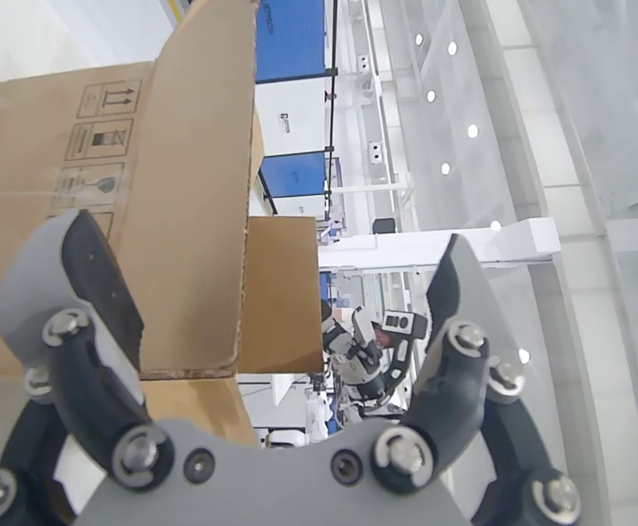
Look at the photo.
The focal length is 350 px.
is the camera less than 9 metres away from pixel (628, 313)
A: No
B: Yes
B
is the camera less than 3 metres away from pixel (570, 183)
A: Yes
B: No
B
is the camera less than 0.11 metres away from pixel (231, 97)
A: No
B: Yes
A
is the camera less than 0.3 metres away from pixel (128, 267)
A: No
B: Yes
B
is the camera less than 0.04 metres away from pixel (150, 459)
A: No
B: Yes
A
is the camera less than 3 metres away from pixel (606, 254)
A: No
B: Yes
A
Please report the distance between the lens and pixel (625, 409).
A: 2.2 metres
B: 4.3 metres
B
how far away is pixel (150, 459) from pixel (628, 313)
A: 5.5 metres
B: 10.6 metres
A
